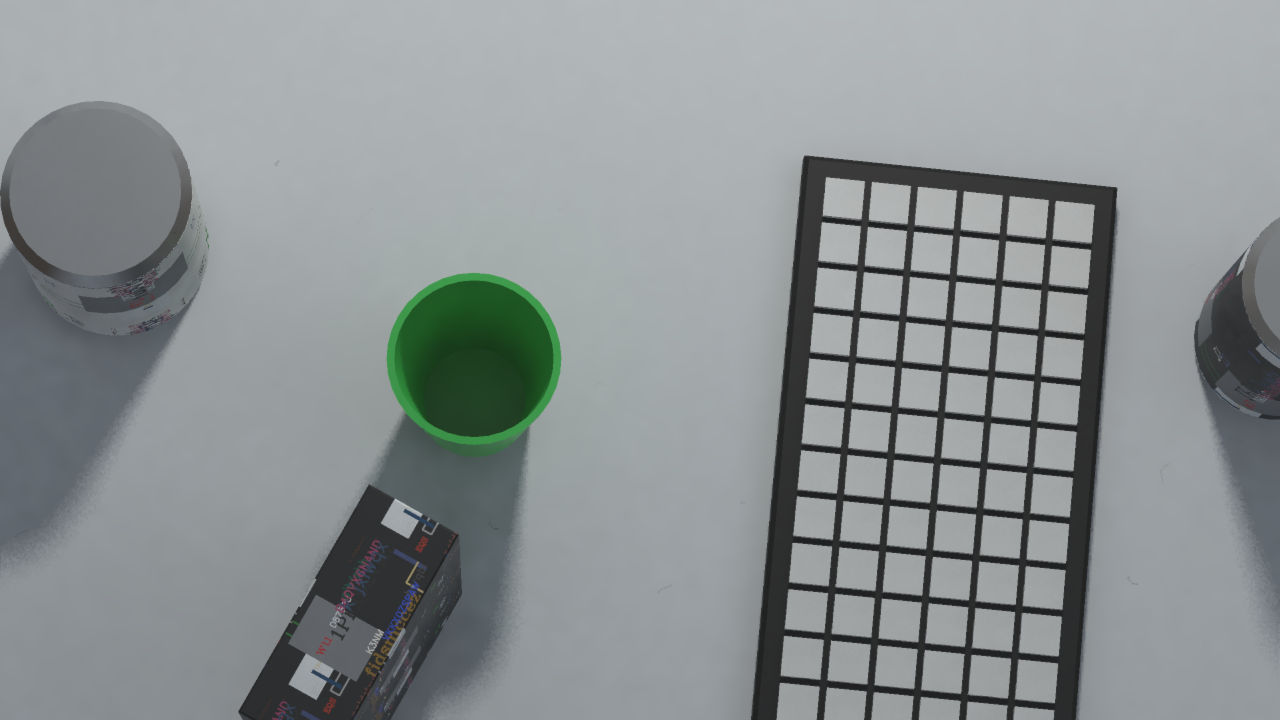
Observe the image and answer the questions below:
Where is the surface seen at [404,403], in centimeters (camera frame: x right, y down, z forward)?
(-9.1, 1.7, 164.3)

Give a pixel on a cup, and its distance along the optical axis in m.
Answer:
(474, 362), 1.740 m

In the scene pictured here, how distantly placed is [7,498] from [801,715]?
0.33 meters

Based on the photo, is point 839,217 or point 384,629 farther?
point 839,217

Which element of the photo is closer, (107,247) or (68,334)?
(107,247)

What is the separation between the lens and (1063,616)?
1.72m

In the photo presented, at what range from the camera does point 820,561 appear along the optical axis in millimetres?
1718

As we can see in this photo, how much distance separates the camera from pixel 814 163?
1.75 m

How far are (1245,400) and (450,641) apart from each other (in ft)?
1.11

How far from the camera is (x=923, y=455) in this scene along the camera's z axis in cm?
172.7

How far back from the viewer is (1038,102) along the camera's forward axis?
1.77m

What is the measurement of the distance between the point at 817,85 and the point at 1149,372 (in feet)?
0.60

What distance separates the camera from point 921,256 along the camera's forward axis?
5.713ft

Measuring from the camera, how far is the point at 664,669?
172.5cm

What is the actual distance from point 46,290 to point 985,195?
384 millimetres

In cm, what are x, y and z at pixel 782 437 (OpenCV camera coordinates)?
(5.8, 3.2, 172.9)

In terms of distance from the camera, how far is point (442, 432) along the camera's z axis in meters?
1.64

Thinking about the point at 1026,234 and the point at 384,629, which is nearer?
the point at 384,629
